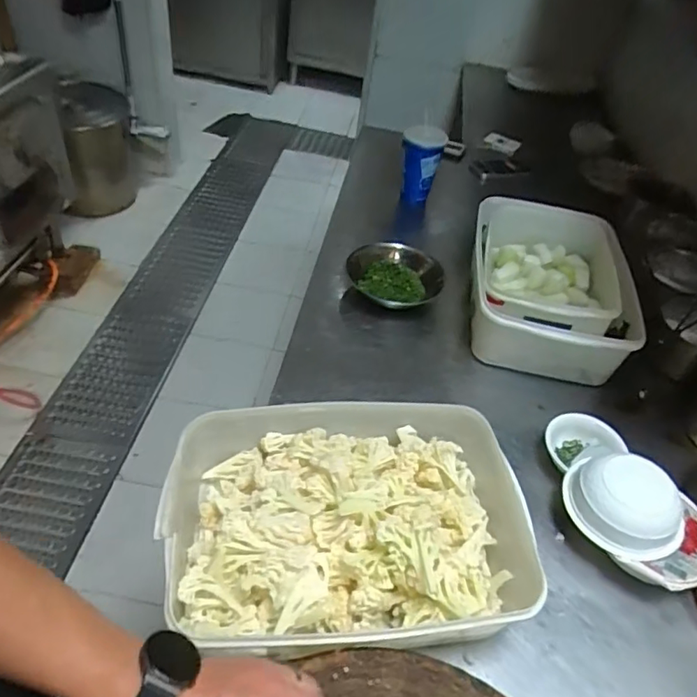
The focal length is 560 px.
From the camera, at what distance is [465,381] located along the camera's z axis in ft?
2.998

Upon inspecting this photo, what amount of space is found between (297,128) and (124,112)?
0.936 meters

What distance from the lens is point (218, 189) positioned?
2410mm

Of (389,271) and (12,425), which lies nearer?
(389,271)

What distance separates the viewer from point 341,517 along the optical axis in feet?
1.988

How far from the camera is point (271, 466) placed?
0.688 m

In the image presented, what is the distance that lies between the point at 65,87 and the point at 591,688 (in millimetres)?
2481

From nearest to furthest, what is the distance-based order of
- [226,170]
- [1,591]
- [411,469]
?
[1,591] → [411,469] → [226,170]

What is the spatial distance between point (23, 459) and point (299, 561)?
1308mm

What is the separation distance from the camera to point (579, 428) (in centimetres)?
82.8

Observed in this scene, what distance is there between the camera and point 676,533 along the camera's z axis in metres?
0.670

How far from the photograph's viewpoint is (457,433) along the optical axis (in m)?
0.718

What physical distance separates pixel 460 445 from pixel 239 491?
0.286 metres

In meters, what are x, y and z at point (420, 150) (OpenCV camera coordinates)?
(0.153, -0.424, 1.193)

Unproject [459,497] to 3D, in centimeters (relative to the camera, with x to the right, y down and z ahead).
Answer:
(13.6, 18.3, 68.4)

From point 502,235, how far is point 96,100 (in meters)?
1.710

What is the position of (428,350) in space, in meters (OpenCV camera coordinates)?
(0.136, 0.004, 0.946)

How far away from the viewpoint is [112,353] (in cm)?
186.9

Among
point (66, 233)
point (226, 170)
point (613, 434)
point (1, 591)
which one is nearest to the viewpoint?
point (1, 591)

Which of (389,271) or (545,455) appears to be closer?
(545,455)

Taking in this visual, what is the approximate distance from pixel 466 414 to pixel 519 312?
267 mm

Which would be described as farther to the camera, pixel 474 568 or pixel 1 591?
pixel 474 568

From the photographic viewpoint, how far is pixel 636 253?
46.59 inches
